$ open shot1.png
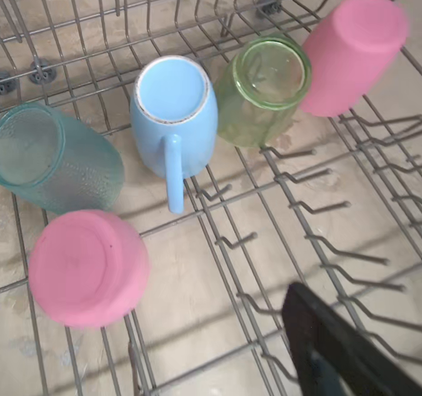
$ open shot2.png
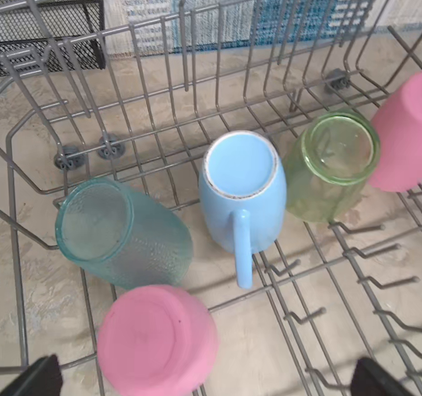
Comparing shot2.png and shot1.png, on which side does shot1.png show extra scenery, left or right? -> right
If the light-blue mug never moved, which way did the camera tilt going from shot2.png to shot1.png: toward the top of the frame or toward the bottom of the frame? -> toward the bottom of the frame
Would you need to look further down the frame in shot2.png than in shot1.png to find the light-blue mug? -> yes
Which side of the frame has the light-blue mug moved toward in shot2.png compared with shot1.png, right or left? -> right
